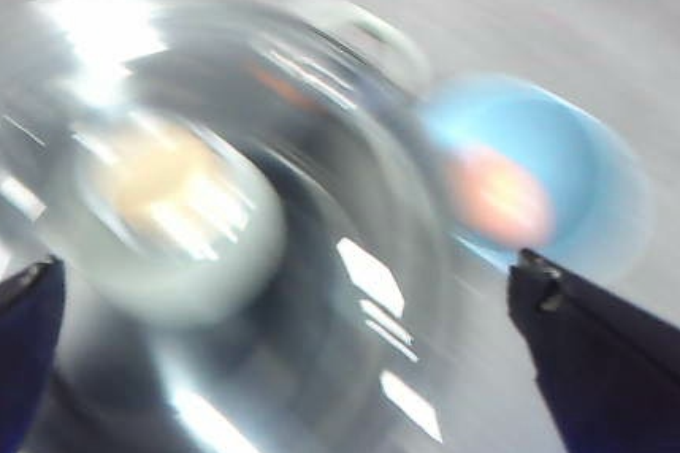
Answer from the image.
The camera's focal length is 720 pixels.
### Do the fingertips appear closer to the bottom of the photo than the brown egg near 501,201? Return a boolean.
true

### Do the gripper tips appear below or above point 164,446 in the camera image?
above

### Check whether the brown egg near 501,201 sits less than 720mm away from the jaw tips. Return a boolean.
true

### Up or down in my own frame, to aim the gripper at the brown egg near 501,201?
down

